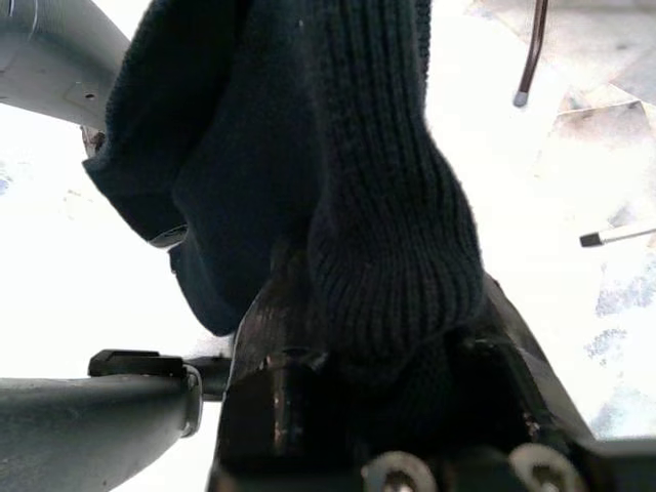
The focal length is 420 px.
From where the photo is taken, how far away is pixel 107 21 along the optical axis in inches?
10.52

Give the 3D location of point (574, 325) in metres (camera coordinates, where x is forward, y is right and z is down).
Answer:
(0.734, 0.441, 0.150)

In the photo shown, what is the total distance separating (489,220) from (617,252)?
24.7 centimetres

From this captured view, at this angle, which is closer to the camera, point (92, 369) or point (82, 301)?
point (92, 369)

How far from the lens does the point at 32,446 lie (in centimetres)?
20.4

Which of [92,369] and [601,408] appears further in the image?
[601,408]

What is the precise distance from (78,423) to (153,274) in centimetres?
50.2

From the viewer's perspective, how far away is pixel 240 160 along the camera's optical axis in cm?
10.2

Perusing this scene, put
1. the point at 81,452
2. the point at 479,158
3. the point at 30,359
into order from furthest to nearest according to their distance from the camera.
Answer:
the point at 479,158
the point at 30,359
the point at 81,452

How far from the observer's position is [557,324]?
2.406ft

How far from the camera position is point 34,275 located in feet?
2.298

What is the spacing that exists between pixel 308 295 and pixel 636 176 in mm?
987

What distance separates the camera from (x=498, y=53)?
89.3 centimetres

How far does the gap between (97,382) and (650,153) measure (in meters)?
1.023

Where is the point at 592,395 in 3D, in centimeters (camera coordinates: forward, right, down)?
(70.4, 45.4, 26.3)

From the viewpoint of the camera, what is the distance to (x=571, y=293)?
750mm

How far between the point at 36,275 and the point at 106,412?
0.567m

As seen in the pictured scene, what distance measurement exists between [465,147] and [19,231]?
84.1cm

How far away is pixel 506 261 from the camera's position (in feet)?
2.498

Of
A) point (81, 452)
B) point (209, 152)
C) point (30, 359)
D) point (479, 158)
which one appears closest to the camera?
point (209, 152)

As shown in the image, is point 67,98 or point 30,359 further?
point 30,359

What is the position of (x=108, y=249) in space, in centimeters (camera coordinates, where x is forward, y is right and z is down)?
(71.8, -38.3, 1.4)

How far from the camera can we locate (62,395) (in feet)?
0.774
